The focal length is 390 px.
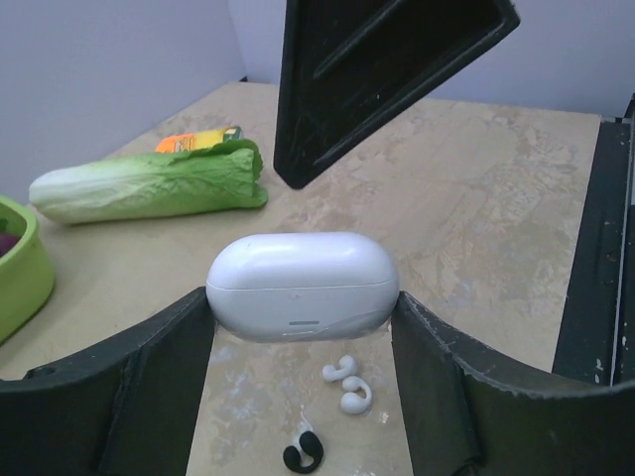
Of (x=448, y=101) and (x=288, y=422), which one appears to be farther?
(x=448, y=101)

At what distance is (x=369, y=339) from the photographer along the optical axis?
12.70 inches

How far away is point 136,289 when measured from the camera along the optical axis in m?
0.407

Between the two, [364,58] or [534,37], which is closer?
[364,58]

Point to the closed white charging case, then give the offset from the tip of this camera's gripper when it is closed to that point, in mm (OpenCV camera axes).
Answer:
(302, 286), offset (1, -10, -24)

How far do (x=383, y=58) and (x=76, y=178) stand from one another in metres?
0.469

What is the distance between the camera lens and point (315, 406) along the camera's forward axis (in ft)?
0.943

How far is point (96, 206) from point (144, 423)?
0.448 meters

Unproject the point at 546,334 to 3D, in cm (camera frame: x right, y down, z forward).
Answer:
(17.6, 7.4, 30.4)

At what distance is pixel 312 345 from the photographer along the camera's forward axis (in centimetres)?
32.6

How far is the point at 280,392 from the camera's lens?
0.299 m

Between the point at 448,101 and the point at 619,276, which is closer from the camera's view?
the point at 619,276

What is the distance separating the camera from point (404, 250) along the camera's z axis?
1.293 feet

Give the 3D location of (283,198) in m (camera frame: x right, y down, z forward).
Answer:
(-0.051, -0.054, 0.491)

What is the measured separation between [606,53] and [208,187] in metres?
0.564

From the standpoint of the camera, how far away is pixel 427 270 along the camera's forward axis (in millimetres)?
370

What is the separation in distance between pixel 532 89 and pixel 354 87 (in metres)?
0.608

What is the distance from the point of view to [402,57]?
112mm
